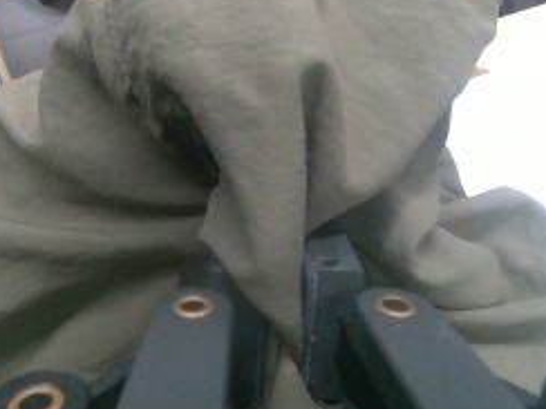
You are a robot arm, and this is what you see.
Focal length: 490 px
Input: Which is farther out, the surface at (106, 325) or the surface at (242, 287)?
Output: the surface at (106, 325)
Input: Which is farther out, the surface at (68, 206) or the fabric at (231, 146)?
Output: the surface at (68, 206)
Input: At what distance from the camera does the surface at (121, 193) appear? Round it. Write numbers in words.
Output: ten centimetres
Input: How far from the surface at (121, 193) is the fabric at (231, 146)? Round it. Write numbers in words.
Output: three centimetres
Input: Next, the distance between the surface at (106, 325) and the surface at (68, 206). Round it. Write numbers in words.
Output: three centimetres
